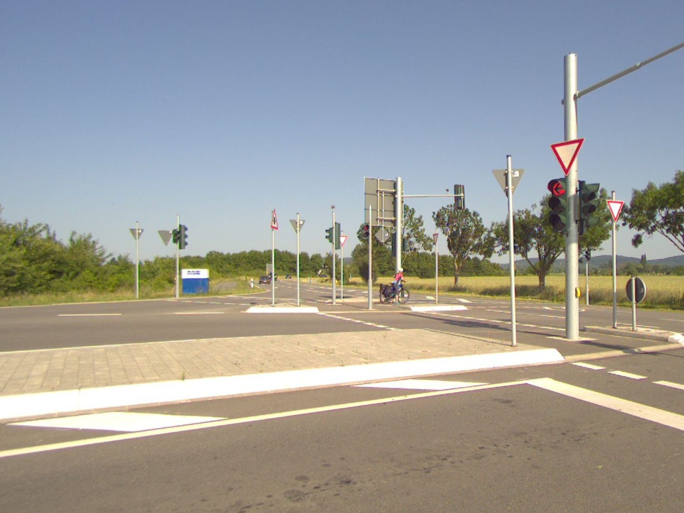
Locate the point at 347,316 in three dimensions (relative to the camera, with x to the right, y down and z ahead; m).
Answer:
(0.18, 1.70, 14.86)

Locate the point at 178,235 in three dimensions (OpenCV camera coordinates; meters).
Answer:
(-7.95, -0.97, 25.48)

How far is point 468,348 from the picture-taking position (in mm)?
7865

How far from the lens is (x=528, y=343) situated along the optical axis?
8279mm

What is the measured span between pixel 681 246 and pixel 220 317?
32.1 metres

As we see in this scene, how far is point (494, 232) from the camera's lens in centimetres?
4888

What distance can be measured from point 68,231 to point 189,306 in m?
24.2

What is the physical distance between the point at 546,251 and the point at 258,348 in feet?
136

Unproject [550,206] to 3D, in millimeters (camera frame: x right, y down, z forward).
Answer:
(4534, -1052, 10630)

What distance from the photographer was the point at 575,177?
10.7 m

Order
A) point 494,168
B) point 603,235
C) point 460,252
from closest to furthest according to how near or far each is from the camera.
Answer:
point 494,168 < point 603,235 < point 460,252

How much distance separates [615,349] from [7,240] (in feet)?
119

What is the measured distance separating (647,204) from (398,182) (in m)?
18.9

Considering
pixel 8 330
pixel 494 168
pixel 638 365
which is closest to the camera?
pixel 638 365

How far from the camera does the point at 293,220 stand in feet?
60.6

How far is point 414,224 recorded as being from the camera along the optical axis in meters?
70.1

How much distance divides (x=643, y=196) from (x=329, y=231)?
23392mm

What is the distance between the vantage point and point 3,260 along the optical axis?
29.4 m

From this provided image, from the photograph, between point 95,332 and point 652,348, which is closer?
point 652,348

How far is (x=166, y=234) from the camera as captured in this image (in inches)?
1002

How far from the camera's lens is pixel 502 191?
8791 mm

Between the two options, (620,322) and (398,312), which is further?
(398,312)

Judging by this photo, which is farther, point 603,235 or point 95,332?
point 603,235
